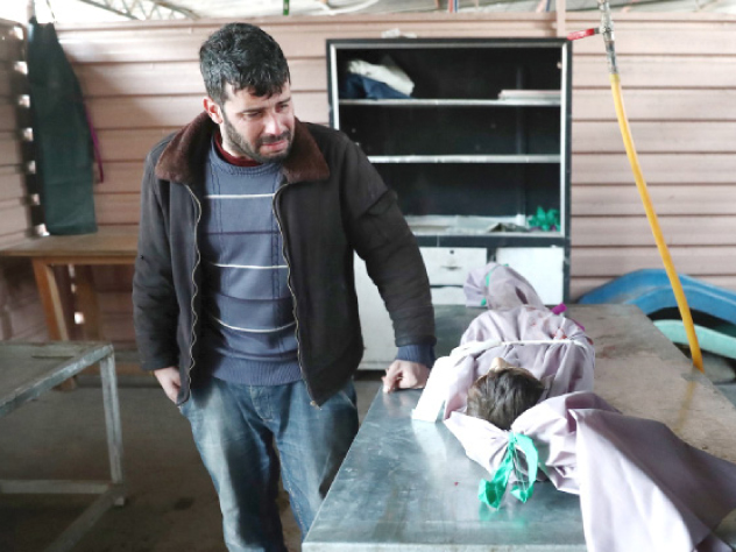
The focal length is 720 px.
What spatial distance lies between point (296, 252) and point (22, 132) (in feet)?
11.2

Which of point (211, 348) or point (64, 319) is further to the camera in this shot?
point (64, 319)

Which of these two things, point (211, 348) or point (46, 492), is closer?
point (211, 348)

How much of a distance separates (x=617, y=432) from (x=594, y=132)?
3.44 metres

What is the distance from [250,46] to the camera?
150 centimetres

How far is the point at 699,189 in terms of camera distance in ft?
14.6

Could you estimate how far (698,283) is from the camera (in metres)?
4.18

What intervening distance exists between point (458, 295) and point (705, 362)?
157 cm

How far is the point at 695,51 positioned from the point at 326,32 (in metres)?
2.20

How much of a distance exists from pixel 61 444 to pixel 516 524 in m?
2.90

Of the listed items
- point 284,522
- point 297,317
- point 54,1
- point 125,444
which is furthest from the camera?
point 54,1

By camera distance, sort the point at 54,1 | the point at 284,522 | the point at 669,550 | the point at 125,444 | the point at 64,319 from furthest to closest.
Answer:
the point at 54,1 → the point at 64,319 → the point at 125,444 → the point at 284,522 → the point at 669,550

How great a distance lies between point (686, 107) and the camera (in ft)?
14.3

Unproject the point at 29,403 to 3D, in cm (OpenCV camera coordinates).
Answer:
(-191, 72, 405)

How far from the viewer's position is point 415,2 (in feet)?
33.6

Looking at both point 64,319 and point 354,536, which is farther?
point 64,319

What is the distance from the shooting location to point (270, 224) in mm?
1684

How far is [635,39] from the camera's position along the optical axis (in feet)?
14.0

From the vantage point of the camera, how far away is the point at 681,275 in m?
4.37

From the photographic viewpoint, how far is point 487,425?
4.75ft

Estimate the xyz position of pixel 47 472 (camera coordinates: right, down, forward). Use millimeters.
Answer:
(-1441, 882, 3223)

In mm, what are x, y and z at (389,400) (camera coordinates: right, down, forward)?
(55, 315, 1829)

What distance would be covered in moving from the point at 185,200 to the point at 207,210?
0.06 m
